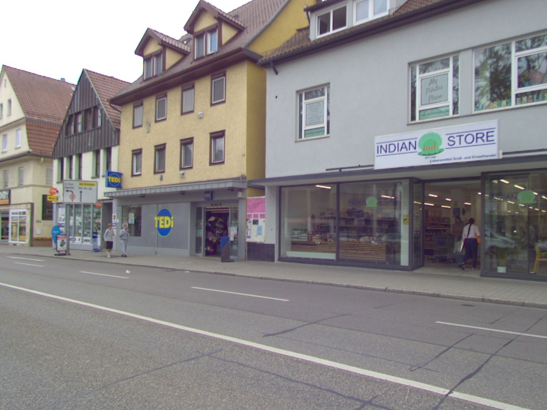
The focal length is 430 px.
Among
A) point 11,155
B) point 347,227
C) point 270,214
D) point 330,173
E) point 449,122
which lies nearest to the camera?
point 449,122

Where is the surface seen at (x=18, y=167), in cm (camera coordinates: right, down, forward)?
(-2112, -298, 3498)

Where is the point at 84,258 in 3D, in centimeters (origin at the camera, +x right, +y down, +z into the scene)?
(-953, 265, 2131)

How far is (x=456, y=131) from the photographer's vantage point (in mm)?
11906

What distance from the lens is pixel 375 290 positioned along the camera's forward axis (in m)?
10.5

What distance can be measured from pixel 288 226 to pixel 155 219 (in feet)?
27.2

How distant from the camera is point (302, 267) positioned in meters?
15.4

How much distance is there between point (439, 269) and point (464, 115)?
4713 millimetres

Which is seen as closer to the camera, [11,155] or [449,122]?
[449,122]

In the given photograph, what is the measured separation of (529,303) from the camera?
8466 millimetres

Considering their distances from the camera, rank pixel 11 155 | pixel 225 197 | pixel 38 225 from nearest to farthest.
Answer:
pixel 225 197 < pixel 38 225 < pixel 11 155

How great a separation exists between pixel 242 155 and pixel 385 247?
724cm

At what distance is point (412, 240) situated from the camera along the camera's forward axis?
45.0ft

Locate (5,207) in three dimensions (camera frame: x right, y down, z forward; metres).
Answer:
(-23.24, 0.19, 36.55)

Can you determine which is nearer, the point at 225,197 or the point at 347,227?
the point at 225,197

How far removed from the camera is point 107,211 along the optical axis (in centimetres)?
2649

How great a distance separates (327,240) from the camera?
16.9m

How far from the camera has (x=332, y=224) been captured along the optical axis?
1921cm

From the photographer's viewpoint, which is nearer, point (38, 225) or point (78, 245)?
point (78, 245)

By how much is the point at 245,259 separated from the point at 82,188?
10876 mm

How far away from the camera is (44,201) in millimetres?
33751

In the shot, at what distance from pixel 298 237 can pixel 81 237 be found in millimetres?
17058

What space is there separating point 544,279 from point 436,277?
266 cm
